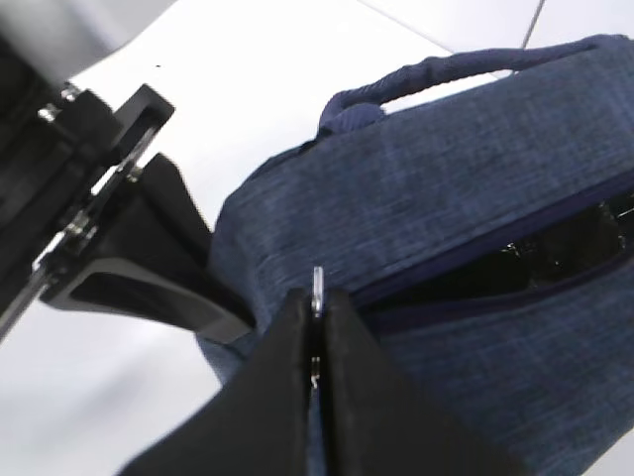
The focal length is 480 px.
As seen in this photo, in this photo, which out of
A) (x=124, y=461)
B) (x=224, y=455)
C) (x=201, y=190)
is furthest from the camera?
(x=201, y=190)

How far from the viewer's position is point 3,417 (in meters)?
0.309

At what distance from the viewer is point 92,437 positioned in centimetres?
30.7

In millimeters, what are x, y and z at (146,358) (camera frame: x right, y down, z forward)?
(-118, 94, 333)

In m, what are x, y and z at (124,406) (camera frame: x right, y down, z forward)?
(-0.126, 0.121, 0.318)

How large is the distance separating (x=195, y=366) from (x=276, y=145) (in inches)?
8.48

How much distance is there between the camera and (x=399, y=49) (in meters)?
0.549

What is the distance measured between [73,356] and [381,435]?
1.070 feet

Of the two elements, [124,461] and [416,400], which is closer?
[416,400]

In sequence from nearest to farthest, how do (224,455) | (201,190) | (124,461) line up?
1. (224,455)
2. (124,461)
3. (201,190)

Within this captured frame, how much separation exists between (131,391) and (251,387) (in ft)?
0.926

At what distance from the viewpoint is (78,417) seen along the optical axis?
313 millimetres

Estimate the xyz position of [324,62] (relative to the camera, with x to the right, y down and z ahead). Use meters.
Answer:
(0.006, -0.172, 0.535)

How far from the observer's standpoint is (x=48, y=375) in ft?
1.063

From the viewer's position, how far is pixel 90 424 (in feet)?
1.021

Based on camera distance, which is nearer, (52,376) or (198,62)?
(52,376)

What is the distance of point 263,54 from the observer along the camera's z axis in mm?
543

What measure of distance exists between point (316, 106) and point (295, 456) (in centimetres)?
45.5

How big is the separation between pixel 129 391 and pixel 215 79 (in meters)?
0.324

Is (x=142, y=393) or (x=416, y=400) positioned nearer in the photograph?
(x=416, y=400)

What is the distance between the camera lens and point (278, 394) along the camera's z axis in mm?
76

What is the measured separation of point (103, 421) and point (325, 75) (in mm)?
380

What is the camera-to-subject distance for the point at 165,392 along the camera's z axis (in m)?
0.324
